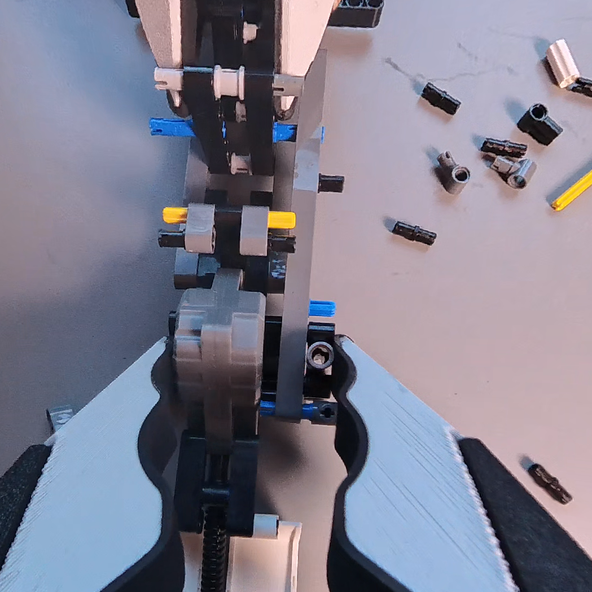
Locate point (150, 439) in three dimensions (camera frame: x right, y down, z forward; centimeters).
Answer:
(-3.1, 3.1, 9.0)

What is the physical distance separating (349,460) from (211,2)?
146mm

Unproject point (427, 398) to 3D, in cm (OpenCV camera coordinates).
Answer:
(4.9, 4.1, 17.1)

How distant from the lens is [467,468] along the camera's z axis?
0.085 m

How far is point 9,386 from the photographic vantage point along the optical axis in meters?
0.160

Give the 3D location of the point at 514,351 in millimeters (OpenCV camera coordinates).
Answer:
(82, 24, 179)

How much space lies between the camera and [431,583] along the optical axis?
0.199 feet

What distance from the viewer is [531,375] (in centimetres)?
17.7

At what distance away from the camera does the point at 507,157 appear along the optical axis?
20.6 cm

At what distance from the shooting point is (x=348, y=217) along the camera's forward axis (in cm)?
19.3

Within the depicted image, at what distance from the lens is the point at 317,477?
15.8 centimetres

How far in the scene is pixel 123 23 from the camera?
0.216 metres

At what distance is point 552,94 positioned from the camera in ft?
0.715
